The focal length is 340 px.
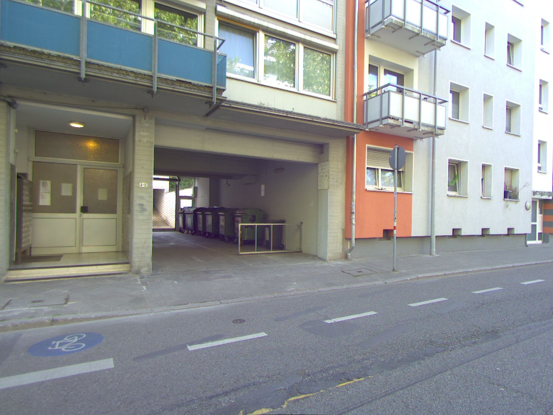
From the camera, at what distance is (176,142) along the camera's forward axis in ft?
27.9

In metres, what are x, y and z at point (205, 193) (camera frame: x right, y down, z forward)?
(-4.03, -0.75, 19.60)

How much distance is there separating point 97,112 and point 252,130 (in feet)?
11.5

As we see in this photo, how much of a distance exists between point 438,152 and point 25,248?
12.9 meters

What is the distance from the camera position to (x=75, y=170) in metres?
9.20

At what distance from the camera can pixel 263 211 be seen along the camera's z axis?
44.7 ft

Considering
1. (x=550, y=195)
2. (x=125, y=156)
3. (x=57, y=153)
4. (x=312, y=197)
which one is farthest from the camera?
(x=550, y=195)

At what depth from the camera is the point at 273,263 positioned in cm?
901

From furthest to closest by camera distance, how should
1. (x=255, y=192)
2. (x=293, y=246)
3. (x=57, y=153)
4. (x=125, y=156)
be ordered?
(x=255, y=192), (x=293, y=246), (x=57, y=153), (x=125, y=156)

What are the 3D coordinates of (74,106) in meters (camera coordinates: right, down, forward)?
(-4.21, -2.03, 7.30)

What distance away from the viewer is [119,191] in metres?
9.58

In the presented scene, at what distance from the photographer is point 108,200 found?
9.58 meters

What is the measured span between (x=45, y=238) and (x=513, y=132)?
17.7 m

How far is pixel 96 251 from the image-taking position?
9440 mm

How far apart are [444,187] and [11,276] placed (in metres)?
12.8

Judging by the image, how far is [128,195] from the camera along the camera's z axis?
774 centimetres

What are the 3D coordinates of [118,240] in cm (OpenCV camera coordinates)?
(-439, 87, 967)

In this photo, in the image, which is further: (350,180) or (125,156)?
(350,180)

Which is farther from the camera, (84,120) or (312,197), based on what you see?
(312,197)

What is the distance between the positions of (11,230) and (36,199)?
190 centimetres

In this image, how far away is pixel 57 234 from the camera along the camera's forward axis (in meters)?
9.03

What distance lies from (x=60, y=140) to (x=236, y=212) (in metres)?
6.26

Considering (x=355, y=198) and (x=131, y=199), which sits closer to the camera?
(x=131, y=199)
